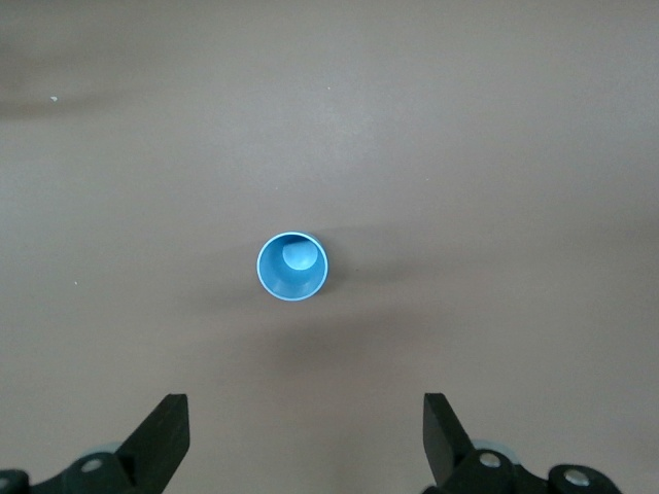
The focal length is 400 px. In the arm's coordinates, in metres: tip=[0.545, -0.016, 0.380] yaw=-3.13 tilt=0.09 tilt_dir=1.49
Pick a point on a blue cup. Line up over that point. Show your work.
Blue cup: at (291, 262)
Where the gripper would land: (325, 260)
Error right in the picture ≈ -0.048 m
Error up in the picture ≈ -0.020 m
Picture right, in the arm's axes = (cos(yaw), sin(yaw)) = (cos(-3.13), sin(-3.13)) = (-1.000, -0.012)
Picture up, in the arm's axes = (-sin(yaw), cos(yaw)) = (0.012, -1.000)
Move = error right · picture right + error up · picture up = -0.048 · (-1.000, -0.012) + (-0.020) · (0.012, -1.000) = (0.048, 0.021) m
Target = tip + move = (0.545, -0.016) + (0.048, 0.021) = (0.593, 0.005) m
Distance to move = √(0.048² + 0.021²) = 0.052 m
Lined up to begin with (within 0.02 m)? 0.052 ≥ 0.02, so no
